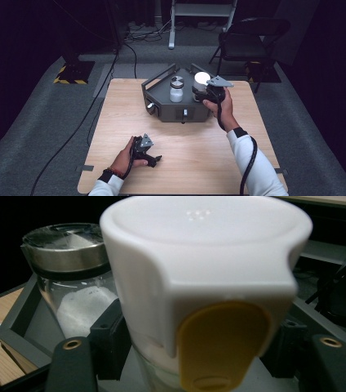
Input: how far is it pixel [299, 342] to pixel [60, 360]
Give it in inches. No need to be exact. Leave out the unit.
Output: 3
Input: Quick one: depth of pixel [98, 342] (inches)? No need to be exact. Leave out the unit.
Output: 3
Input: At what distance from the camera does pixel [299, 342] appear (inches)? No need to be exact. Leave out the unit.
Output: 3
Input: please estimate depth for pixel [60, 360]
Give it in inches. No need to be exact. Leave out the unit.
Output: 2
